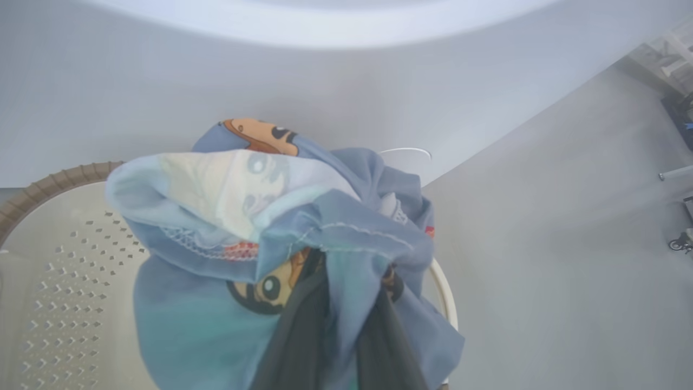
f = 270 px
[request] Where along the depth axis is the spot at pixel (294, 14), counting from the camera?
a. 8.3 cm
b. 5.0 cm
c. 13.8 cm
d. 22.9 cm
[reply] c
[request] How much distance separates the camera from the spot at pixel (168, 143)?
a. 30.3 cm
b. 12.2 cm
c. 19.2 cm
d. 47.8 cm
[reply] c
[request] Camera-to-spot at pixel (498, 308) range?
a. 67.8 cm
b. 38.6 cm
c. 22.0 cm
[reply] b
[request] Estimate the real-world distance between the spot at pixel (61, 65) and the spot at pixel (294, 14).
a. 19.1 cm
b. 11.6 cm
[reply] b
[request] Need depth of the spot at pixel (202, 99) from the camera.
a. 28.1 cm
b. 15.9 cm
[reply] b
